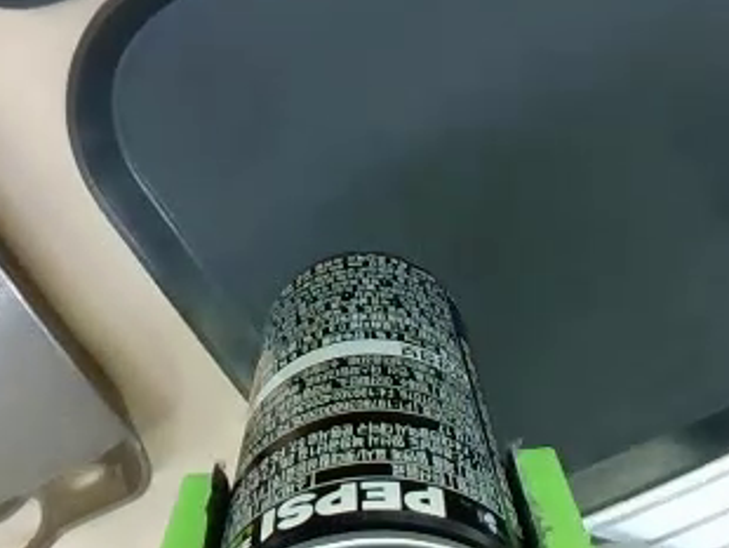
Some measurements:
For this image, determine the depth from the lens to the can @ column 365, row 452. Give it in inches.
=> 5 in
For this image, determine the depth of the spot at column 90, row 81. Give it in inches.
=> 12 in
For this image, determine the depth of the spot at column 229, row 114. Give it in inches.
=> 12 in
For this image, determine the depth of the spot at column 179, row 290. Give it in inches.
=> 13 in
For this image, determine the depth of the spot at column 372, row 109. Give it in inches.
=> 11 in
